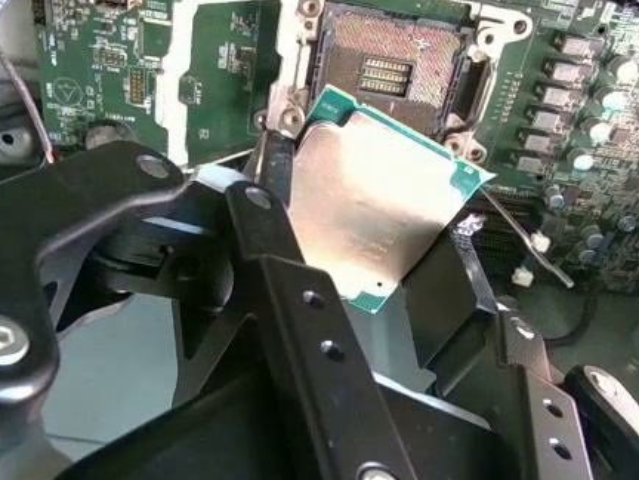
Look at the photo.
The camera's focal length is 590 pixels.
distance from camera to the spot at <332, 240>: 15.2 centimeters
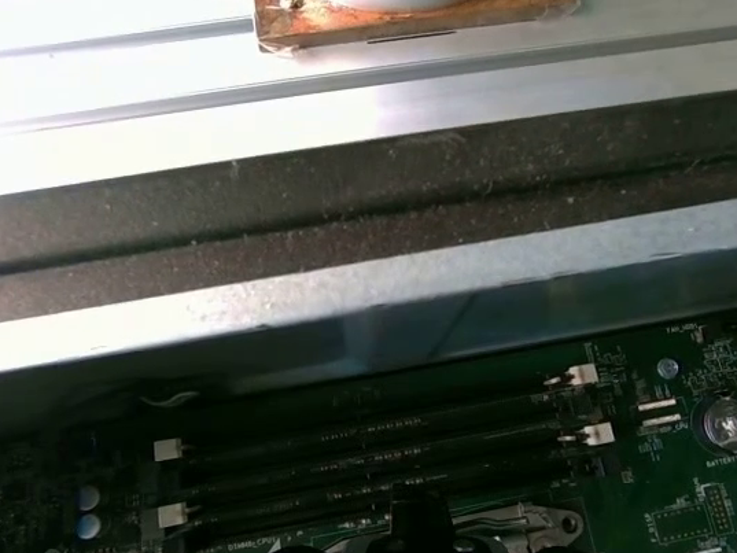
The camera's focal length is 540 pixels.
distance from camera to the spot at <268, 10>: 26.4 centimeters
